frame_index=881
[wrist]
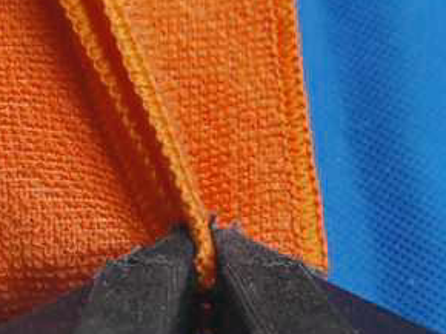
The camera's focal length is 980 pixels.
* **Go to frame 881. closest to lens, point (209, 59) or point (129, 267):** Point (129, 267).
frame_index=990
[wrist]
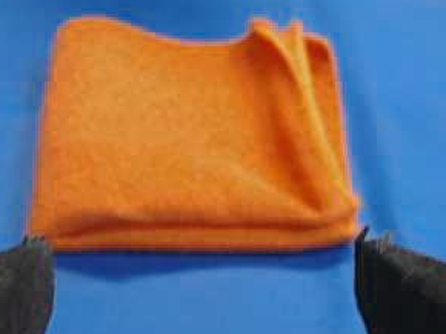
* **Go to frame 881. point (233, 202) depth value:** 17.7 centimetres.
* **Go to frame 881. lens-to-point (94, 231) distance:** 16.8 centimetres.
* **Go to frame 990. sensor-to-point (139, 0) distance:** 56.9 centimetres.
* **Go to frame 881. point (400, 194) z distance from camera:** 18.8 centimetres.
